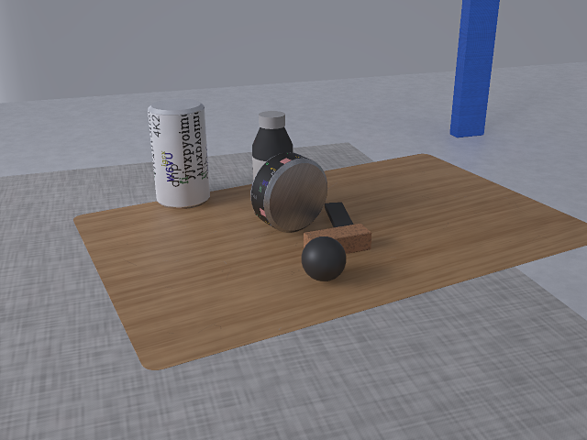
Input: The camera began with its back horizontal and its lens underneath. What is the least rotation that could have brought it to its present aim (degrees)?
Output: 66°
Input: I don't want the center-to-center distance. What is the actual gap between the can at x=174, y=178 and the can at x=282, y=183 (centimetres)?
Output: 10 centimetres
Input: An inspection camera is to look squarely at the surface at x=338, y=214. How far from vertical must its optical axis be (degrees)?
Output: 0°
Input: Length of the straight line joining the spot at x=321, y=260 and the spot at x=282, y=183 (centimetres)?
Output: 12 centimetres
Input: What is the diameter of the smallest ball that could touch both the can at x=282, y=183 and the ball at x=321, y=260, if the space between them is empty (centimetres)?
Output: 8 centimetres
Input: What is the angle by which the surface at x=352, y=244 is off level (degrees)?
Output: 90°
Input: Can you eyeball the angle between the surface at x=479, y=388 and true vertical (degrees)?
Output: 90°
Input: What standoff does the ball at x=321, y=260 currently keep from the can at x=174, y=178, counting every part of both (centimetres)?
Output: 21 centimetres
